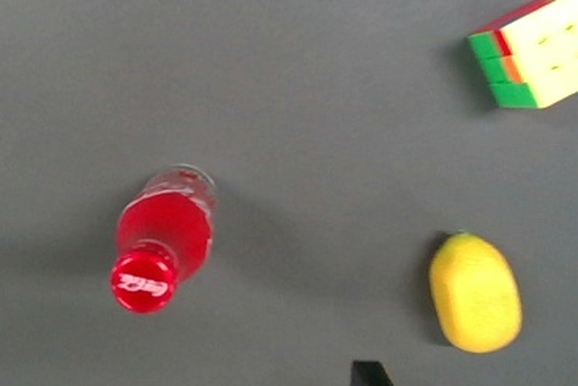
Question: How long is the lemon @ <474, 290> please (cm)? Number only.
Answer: 8.0

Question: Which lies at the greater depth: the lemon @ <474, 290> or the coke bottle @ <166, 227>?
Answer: lemon

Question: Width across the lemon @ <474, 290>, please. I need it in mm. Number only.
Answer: 53

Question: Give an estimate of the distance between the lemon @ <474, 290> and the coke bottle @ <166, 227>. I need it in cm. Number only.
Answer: 22.4

